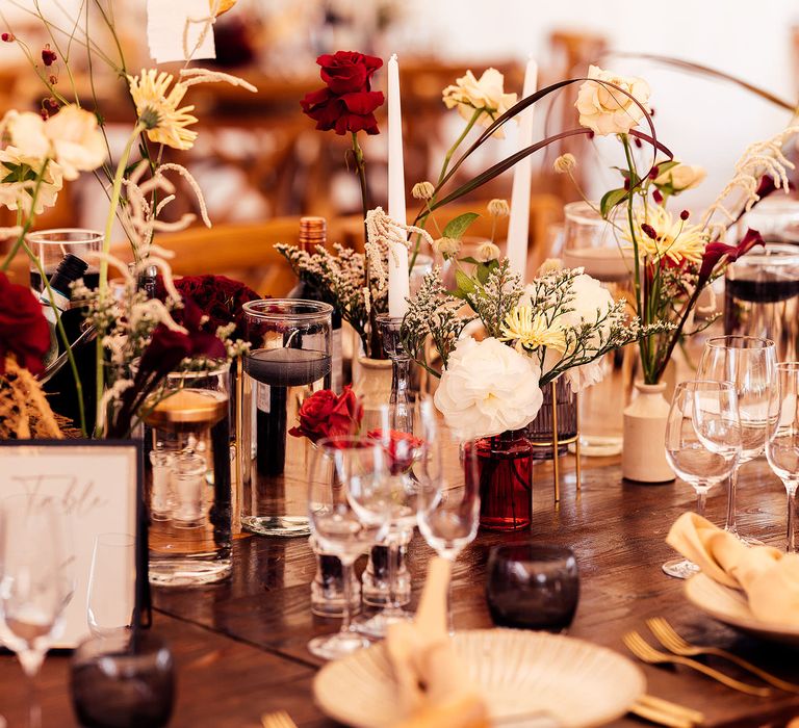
Tell me the actual length of the stemmed wine glass at column 348, row 519. Use m. 0.19
I'd like to know the width of the stemmed wine glass at column 348, row 519. Use m. 0.07
Estimate the glass hurricane candle holder at column 190, row 477's real width, not how big it looks in the image. Use m. 0.08
bigger one? the glass hurricane candle holder at column 190, row 477 vs the tall white taper candle at column 396, row 196 tall white taper candle
